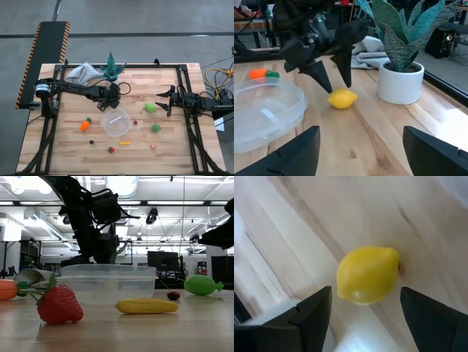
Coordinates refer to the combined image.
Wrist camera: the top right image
from the fingertips, is the lemon located at (342, 98) under 0.11 m away
no

